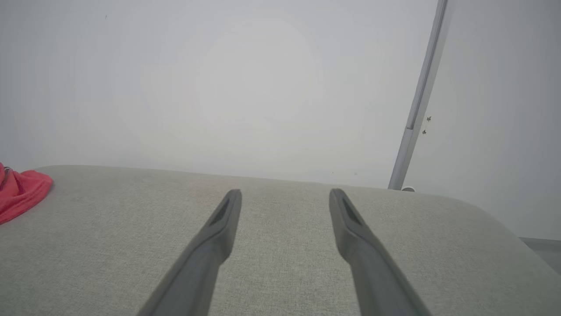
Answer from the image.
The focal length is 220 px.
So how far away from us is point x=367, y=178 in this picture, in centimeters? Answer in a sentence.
Seen from the camera, point x=367, y=178 lies at a depth of 65.8 cm.

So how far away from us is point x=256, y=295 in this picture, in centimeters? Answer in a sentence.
Seen from the camera, point x=256, y=295 lies at a depth of 23.1 cm.

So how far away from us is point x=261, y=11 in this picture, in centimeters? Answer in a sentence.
Seen from the camera, point x=261, y=11 lies at a depth of 51.1 cm.

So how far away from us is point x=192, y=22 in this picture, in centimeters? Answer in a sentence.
Seen from the camera, point x=192, y=22 lies at a depth of 53.2 cm.

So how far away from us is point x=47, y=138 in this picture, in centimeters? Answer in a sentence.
Seen from the camera, point x=47, y=138 lies at a depth of 70.5 cm.

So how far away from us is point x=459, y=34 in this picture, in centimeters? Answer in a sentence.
Seen from the camera, point x=459, y=34 lies at a depth of 52.2 cm.

